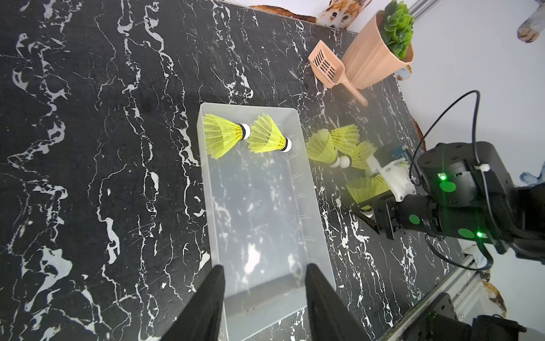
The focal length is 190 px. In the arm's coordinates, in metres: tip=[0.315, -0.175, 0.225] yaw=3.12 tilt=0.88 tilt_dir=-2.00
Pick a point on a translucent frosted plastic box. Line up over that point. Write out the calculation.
Translucent frosted plastic box: at (265, 230)
Spot straight below the gripper: (202, 247)
Gap right in the image ≈ 0.101 m
Gap up in the image ≈ 0.022 m
Image right, in the arm's axes = (cos(yaw), sin(yaw)) = (cos(3.12), sin(3.12)) = (-1.000, 0.022)
Image up, in the arm's axes = (-sin(yaw), cos(yaw)) = (-0.022, -1.000)
Move = gap right × image right + gap up × image up = 0.101 × (-1.000, 0.022) + 0.022 × (-0.022, -1.000) = (-0.101, -0.020) m
New position = tip + move = (0.315, -0.175) + (-0.101, -0.020) = (0.214, -0.195) m
Distance to move = √((-0.101)² + (-0.020)²) = 0.103 m
Lined up already (within 0.02 m)? 0.103 ≥ 0.02, so no
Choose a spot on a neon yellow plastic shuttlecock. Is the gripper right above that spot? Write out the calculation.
Neon yellow plastic shuttlecock: at (345, 135)
Spot straight below the gripper: (202, 247)
Gap right in the image ≈ 0.264 m
Gap up in the image ≈ 0.202 m
Image right, in the arm's axes = (cos(yaw), sin(yaw)) = (cos(3.12), sin(3.12)) = (-1.000, 0.022)
Image up, in the arm's axes = (-sin(yaw), cos(yaw)) = (-0.022, -1.000)
Move = gap right × image right + gap up × image up = 0.264 × (-1.000, 0.022) + 0.202 × (-0.022, -1.000) = (-0.268, -0.196) m
New position = tip + move = (0.315, -0.175) + (-0.268, -0.196) = (0.047, -0.371) m
Distance to move = √((-0.268)² + (-0.196)²) = 0.332 m
Lined up (within 0.02 m)? 0.332 ≥ 0.02, so no
